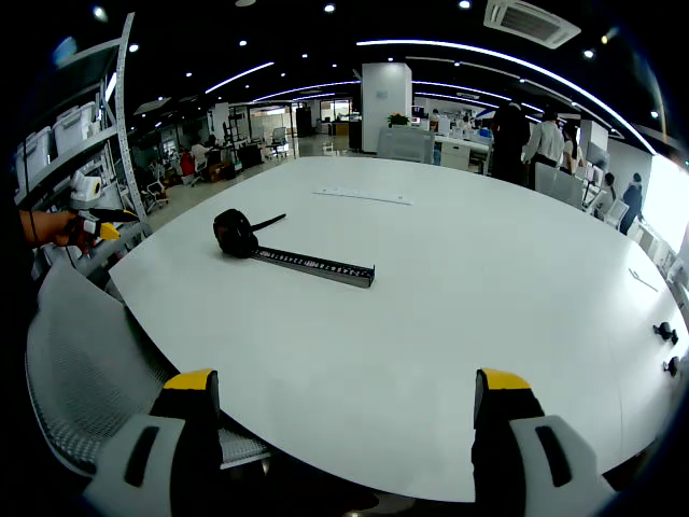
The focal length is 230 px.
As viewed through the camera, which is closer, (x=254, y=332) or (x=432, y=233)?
(x=254, y=332)

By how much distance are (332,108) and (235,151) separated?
290.3cm

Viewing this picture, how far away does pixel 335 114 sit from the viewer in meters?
5.14

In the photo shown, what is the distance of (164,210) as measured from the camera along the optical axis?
2938mm

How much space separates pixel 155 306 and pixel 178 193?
4966 millimetres

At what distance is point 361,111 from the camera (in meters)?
4.52

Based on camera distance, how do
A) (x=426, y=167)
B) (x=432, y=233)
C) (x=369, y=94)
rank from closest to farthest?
(x=432, y=233), (x=426, y=167), (x=369, y=94)

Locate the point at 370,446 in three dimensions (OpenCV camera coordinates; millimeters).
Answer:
(21, 162, 157)

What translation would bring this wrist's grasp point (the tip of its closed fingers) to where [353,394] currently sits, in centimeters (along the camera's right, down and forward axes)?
(0.2, 6.6, 7.7)

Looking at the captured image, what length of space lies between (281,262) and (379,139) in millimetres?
1615

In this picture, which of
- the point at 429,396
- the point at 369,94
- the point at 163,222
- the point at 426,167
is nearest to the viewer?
the point at 429,396

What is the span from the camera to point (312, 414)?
18.5 centimetres

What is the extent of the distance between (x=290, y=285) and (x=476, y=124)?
255.64 inches

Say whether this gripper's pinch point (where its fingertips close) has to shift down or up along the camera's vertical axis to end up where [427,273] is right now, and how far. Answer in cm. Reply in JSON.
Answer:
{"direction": "up", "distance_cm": 5.1}

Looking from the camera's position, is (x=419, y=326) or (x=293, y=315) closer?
(x=419, y=326)

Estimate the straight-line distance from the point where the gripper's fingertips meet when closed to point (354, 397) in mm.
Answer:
100

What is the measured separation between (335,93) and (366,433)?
682.8cm

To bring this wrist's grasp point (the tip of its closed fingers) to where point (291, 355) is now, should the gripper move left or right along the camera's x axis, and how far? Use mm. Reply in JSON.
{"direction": "left", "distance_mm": 69}

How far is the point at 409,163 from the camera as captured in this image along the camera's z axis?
3.313 ft

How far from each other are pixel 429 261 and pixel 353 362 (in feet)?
0.73

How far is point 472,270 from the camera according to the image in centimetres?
34.8

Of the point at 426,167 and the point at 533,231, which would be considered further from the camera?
the point at 426,167

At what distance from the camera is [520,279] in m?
0.32

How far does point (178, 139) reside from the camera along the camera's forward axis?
13.745 feet

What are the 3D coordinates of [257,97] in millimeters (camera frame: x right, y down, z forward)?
(-2647, -4966, 4929)

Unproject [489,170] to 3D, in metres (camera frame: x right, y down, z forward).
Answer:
(1.833, -1.245, 2.351)

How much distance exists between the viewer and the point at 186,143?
4446 millimetres
